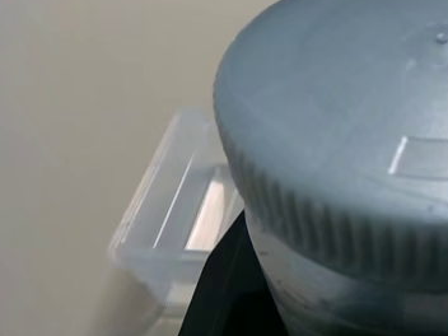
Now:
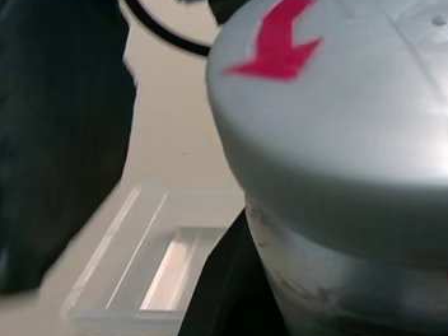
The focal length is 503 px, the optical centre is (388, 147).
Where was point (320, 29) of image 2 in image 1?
moved
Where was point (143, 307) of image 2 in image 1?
[187, 247]
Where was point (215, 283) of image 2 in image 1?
on the gripper
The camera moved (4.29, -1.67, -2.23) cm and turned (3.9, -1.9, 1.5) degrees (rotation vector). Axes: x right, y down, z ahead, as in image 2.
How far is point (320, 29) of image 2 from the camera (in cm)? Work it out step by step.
In image 1: it moved, so can't triangulate
Estimated depth ≈ 7.0 cm
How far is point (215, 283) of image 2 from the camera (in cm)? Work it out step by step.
In image 1: it moves with the camera, so can't triangulate
Estimated depth ≈ 8.6 cm
